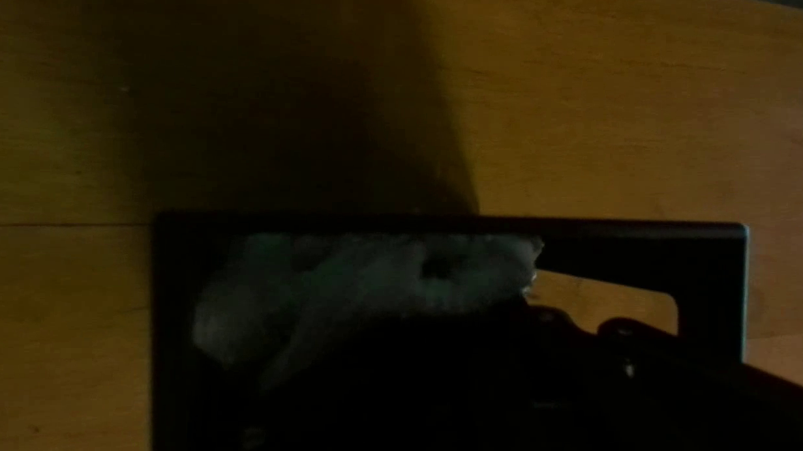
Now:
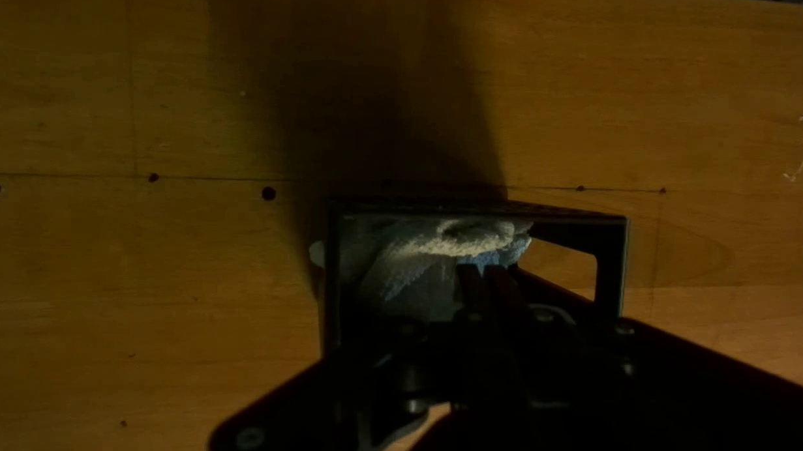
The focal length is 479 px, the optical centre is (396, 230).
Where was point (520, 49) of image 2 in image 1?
[521, 43]
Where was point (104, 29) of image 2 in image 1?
out of view
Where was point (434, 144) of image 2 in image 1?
[415, 169]
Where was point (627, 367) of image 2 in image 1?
on the gripper
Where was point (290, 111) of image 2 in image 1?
[200, 119]
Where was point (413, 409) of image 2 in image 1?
on the gripper
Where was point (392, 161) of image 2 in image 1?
[357, 193]
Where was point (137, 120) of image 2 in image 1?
out of view
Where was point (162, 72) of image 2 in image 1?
out of view
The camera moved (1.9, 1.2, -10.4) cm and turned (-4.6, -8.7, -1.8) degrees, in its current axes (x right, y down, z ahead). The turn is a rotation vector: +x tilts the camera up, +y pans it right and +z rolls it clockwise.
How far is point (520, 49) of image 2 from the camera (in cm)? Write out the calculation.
In image 1: (521, 43)
Lens distortion: small
Corrected for the turn = (521, 43) rotated by (4.6, 8.7, 1.8) degrees = (616, -9)
Disparity in x = 616 - 520 = 96 px
Pixels from centre = 616 - 396 = 220 px
Depth = (focal length · move right - pixels from centre · move ahead) / disparity = (479 · 1.9 - 220 · (-10.4)) / 96 = (910.1 - (-2288)) / 96 = 3198.1 / 96 = 33.3 cm
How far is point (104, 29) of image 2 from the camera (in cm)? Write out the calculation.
In image 1: out of view, so can't triangulate
Depth ≈ 28.5 cm
